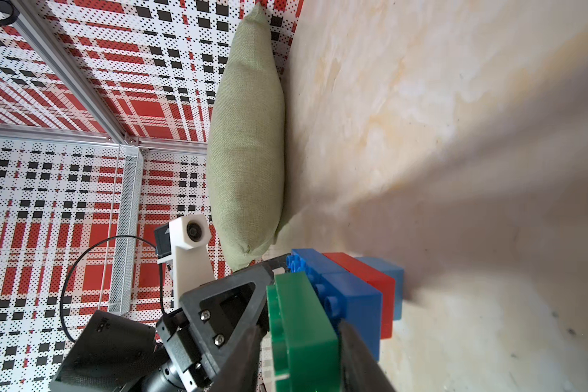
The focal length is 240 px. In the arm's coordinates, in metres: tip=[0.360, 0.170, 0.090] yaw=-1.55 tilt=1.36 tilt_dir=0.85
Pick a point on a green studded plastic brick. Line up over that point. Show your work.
Green studded plastic brick: pixel (307, 331)
Going straight down, the gripper lands at: (385, 338)
Gap right in the picture ≈ 0.012 m, after correcting for the viewing angle (in raw pixels, the point is left of the landing spot)
Gap up in the picture ≈ 0.007 m
Picture right, in the arm's axes = (cos(yaw), sin(yaw)) = (cos(-1.55), sin(-1.55)) = (0.021, -1.000)
Picture up, in the arm's axes = (-sin(yaw), cos(yaw)) = (1.000, 0.021)
Move = gap right × picture right + gap up × picture up = 0.012 × (0.021, -1.000) + 0.007 × (1.000, 0.021) = (0.007, -0.012) m
Goal = tip + move = (0.360, 0.170) + (0.007, -0.012) = (0.367, 0.158) m
Distance to move = √(0.007² + (-0.012)²) = 0.014 m
Lined up already (within 0.02 m)? 0.014 < 0.02, so yes
